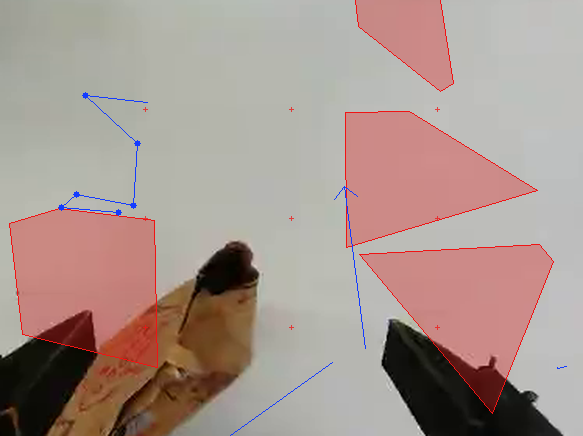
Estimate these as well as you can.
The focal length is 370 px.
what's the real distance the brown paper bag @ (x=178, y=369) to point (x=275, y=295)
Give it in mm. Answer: 373
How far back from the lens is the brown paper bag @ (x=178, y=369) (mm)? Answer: 369
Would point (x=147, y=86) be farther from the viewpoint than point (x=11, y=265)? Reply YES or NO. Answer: YES
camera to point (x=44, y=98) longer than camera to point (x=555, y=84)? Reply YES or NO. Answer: NO
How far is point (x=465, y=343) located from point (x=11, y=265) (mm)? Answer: 909
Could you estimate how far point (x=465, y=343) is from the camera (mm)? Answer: 761
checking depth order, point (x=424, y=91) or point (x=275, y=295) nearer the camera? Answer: point (x=275, y=295)
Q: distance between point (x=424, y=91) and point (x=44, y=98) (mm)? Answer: 874
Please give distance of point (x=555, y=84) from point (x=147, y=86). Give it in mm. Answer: 969
